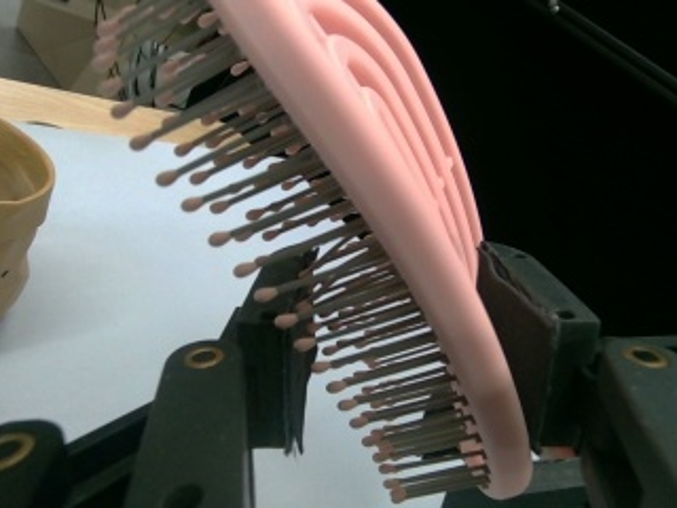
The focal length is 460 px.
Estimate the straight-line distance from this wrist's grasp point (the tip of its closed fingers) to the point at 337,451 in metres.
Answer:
0.189

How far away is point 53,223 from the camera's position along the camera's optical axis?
0.908ft

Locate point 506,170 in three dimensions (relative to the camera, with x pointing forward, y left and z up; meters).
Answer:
(1.060, -0.393, 0.195)

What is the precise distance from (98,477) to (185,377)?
17mm

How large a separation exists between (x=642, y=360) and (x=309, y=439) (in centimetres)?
22.6

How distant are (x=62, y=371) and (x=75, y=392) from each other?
0.012m

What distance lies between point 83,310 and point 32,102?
239mm

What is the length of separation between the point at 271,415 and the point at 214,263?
0.268 meters

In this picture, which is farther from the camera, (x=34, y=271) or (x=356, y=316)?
(x=34, y=271)

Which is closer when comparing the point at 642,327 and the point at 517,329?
the point at 517,329

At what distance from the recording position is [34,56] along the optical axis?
5.297ft

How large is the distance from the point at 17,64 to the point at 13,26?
29.7 centimetres

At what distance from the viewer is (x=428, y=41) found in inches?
45.50

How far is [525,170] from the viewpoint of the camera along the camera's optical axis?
1.033 m

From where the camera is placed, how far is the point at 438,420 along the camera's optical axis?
8.0 cm

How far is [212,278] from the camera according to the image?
12.65 inches

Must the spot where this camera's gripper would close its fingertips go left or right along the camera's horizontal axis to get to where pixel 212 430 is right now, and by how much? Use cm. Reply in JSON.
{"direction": "left", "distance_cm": 2.7}

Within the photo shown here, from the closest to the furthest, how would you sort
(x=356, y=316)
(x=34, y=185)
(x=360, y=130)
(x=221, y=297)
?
(x=360, y=130) < (x=356, y=316) < (x=34, y=185) < (x=221, y=297)

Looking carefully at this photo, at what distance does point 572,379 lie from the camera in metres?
0.074

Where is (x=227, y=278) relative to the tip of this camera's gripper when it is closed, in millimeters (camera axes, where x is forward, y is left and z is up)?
(217, 91, -10)

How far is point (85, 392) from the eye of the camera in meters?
0.211

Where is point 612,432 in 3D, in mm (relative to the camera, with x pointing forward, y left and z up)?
(65, -40, -26)

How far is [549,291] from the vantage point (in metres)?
0.082

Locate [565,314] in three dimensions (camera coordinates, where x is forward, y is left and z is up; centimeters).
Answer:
(7.4, -3.7, -1.0)

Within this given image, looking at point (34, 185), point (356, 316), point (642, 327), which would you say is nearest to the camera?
point (356, 316)

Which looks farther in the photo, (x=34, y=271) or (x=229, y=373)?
(x=34, y=271)

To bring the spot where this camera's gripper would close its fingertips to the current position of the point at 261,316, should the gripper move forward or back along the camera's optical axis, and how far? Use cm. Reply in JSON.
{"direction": "back", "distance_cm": 3.6}
